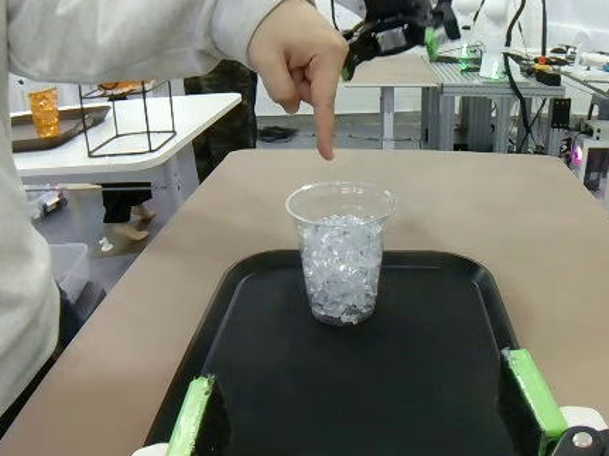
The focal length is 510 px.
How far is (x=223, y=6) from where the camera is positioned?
0.404 metres

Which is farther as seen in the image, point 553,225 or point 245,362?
point 553,225

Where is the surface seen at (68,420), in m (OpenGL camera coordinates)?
(-0.185, -0.146, -0.347)

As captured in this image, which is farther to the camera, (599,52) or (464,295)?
(599,52)

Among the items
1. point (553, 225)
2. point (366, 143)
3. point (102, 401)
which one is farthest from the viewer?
point (366, 143)

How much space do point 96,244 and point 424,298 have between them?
7.952 ft

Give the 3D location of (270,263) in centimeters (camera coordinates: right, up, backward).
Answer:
(-3.6, -3.7, -53.2)

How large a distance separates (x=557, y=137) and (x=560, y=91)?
31.3 cm

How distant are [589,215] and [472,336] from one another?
33.8 cm

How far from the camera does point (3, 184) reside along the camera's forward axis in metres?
0.432

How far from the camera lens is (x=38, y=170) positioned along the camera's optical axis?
0.896 m

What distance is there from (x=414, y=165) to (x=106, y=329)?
0.542 m

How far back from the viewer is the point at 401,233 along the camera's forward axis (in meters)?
0.594

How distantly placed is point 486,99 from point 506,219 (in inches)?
96.49

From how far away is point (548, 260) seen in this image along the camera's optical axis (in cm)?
51.9

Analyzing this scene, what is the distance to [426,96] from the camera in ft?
10.296

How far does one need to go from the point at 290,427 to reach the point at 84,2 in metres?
0.412

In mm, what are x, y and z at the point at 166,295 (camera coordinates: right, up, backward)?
(-141, -68, -500)

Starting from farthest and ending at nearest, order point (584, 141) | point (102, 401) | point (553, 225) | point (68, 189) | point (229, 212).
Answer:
point (68, 189) > point (584, 141) > point (229, 212) > point (553, 225) > point (102, 401)

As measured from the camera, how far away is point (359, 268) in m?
0.412

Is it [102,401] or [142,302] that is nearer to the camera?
[102,401]

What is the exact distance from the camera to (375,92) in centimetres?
432.8

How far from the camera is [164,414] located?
33.7cm
